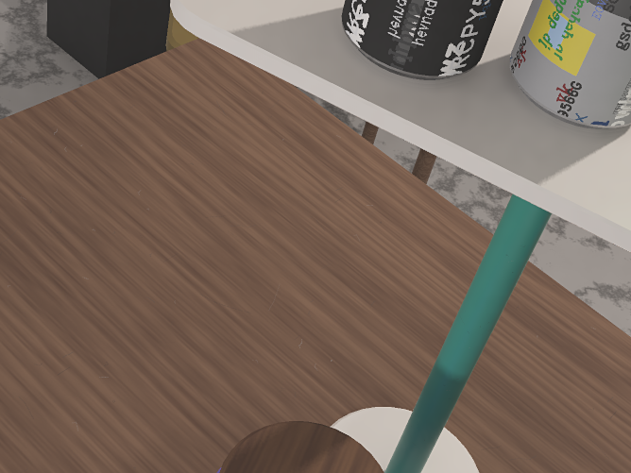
From the lens, the surface at (x=445, y=446) is about 0.596 m away.
From the lens, the surface at (x=395, y=181) is about 0.767 m away.
From the lens, the surface at (x=246, y=259) is about 0.681 m away.
From the lens, the surface at (x=123, y=384) is about 0.593 m away.
From the lens, the surface at (x=87, y=4) is about 1.942 m away.
From the lens, the surface at (x=101, y=335) is about 0.614 m away.
Relative to the camera, the surface at (x=283, y=346) sits at a depth of 0.636 m.
distance from the surface at (x=87, y=4) to the surface at (x=246, y=259) is roughly 1.395 m
